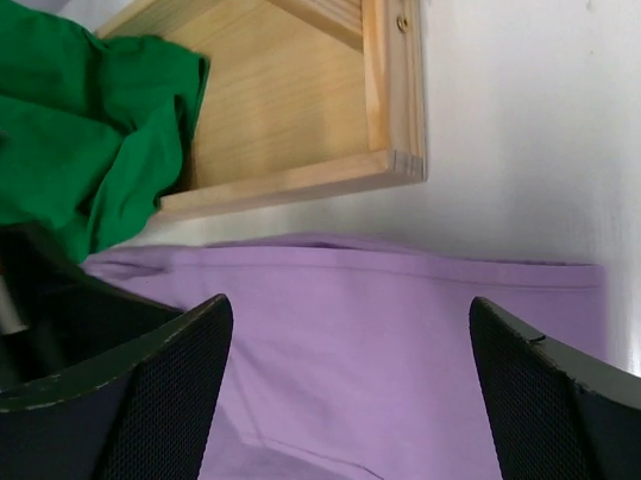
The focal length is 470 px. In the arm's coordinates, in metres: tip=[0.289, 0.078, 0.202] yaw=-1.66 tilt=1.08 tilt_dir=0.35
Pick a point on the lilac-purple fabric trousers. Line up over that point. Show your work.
Lilac-purple fabric trousers: pixel (351, 417)
Going straight down, the gripper lands at: (525, 286)
Error right in the picture ≈ -0.132 m
Error up in the picture ≈ -0.104 m
Picture right, in the arm's axes = (cos(yaw), sin(yaw)) = (cos(-1.66), sin(-1.66)) = (-0.089, -0.996)
Picture up, in the arm's axes = (-sin(yaw), cos(yaw)) = (0.996, -0.089)
Move = error right * picture right + error up * picture up = -0.132 * (-0.089, -0.996) + (-0.104) * (0.996, -0.089) = (-0.092, 0.141) m
New position = tip + move = (0.289, 0.078) + (-0.092, 0.141) = (0.197, 0.219) m
Length of the move = sqrt((-0.092)^2 + 0.141^2) = 0.168 m
Lined up already (within 0.02 m)? 0.168 >= 0.02, so no
